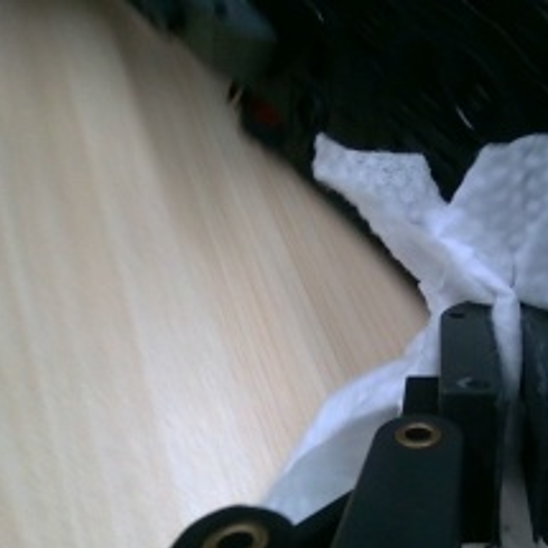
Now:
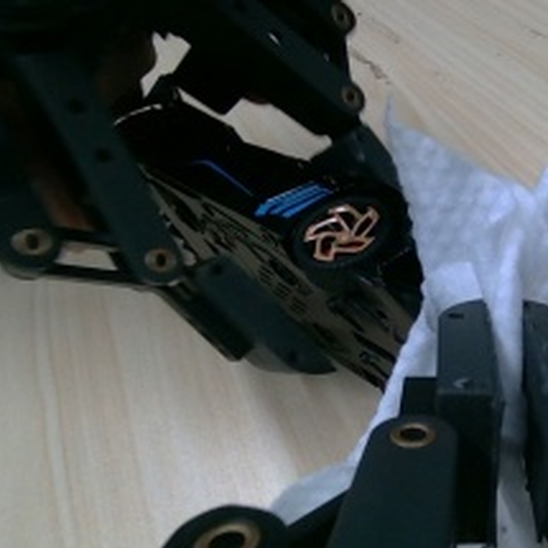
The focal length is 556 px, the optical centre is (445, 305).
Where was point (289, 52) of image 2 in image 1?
moved
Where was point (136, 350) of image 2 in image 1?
[101, 117]
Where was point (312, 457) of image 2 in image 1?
[302, 233]
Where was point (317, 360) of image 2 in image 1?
moved
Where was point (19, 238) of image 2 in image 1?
moved
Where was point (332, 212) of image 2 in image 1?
moved
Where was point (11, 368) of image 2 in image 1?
out of view
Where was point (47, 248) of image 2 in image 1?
moved
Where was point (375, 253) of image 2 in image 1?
moved
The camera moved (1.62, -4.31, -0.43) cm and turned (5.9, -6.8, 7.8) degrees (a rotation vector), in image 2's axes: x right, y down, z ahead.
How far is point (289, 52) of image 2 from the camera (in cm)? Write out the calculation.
Match in image 1: it moved, so can't triangulate
Estimated depth ≈ 13.9 cm
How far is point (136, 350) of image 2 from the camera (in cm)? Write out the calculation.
Match in image 1: (101, 117)
Lens distortion: small
Without the rotation = (101, 117) rotated by (-5.9, 6.8, -7.8) degrees = (177, 228)
Disparity in y = 228 - 350 = -122 px
Pixels from centre = 228 - 305 = -77 px
Depth = (focal length * move down - pixels from centre * move ahead) / disparity = (556 * (-4.31) - (-77) * (-0.43)) / (-122) = (-2396.36 - 33.11) / (-122) = -2429.47 / (-122) = 19.9 cm
